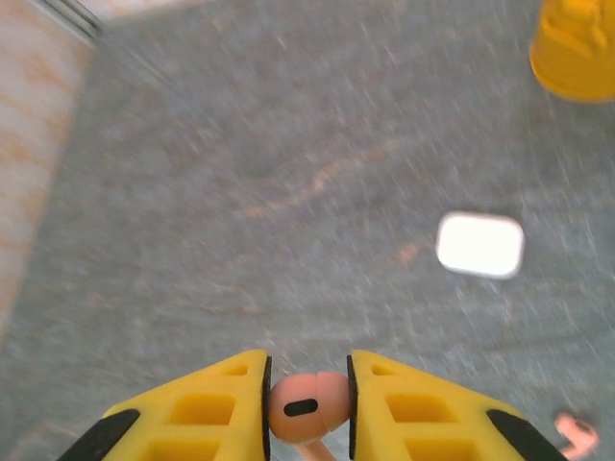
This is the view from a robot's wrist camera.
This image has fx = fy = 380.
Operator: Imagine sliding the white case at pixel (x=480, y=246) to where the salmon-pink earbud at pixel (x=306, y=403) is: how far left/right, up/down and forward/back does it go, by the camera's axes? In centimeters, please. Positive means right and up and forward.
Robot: [-12.7, -2.6, -19.3]
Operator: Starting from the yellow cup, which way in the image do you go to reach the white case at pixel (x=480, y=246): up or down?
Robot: down
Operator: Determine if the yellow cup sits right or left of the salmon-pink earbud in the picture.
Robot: right
